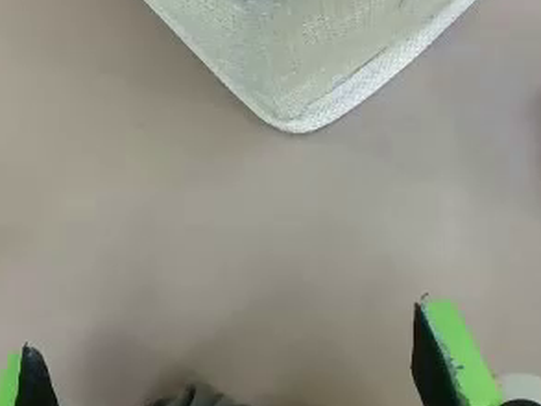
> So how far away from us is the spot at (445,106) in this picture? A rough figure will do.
244 mm
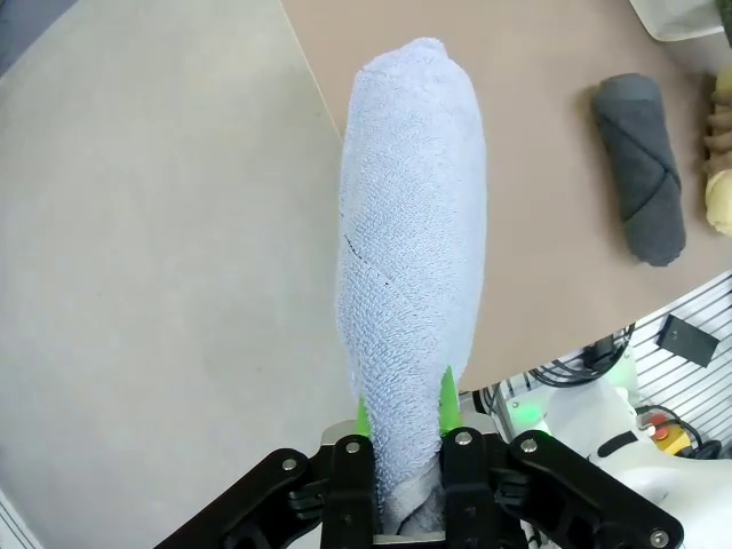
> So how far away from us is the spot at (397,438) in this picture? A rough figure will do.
115 mm
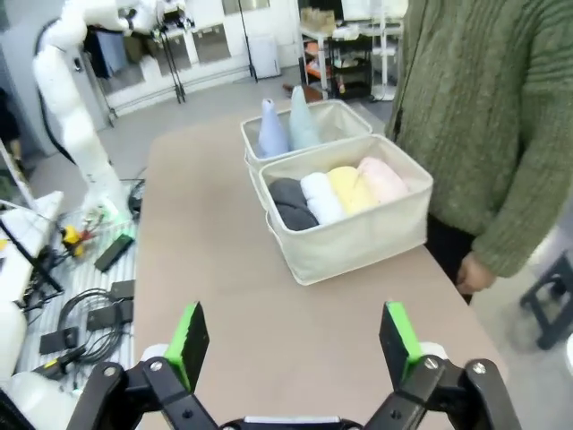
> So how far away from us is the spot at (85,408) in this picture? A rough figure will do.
71 mm
